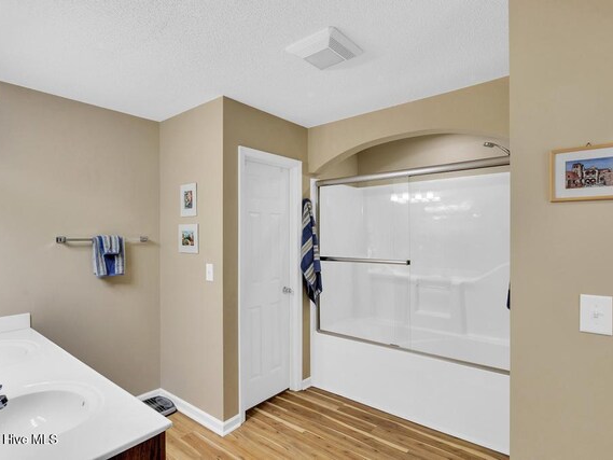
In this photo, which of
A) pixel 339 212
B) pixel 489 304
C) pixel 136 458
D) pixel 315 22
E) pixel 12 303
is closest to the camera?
pixel 136 458

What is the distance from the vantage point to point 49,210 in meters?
2.47

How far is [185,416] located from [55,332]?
116cm

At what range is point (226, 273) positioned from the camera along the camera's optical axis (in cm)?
262

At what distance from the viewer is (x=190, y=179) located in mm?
2853

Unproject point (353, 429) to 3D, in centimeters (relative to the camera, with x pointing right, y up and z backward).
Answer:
(35, -147, -263)

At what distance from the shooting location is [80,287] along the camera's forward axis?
2634mm

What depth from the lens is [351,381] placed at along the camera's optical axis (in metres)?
3.12

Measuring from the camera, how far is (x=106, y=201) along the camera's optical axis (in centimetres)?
278

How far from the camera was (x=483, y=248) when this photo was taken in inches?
110

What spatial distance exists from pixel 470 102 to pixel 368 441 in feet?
8.00

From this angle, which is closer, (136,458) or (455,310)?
(136,458)

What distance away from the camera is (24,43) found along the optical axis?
1864 millimetres

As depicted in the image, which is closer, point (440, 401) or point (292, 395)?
point (440, 401)

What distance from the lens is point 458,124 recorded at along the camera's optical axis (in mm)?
2486

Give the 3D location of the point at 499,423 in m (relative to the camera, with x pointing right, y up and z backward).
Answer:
(1.27, -1.28, -2.35)

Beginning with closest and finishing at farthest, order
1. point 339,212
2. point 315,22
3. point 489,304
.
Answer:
point 315,22 → point 489,304 → point 339,212

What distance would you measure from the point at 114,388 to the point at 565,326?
5.35 ft

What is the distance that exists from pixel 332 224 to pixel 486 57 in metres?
1.85

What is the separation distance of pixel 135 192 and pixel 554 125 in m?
2.88

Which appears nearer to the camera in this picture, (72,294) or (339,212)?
(72,294)

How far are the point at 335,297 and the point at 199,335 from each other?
4.26 ft

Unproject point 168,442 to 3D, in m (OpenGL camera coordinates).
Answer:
(-0.96, -1.47, -2.45)
